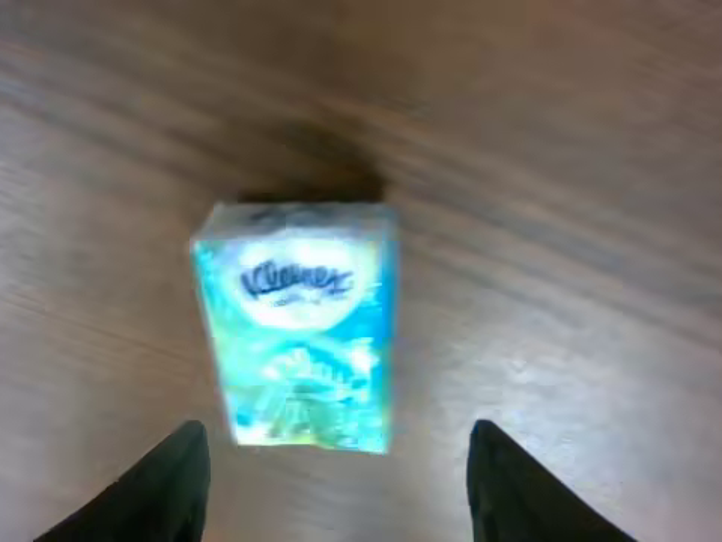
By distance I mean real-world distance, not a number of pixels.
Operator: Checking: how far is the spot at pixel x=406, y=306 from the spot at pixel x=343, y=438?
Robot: 4.7 cm.
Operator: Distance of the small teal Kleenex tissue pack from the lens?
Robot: 13.7 cm.
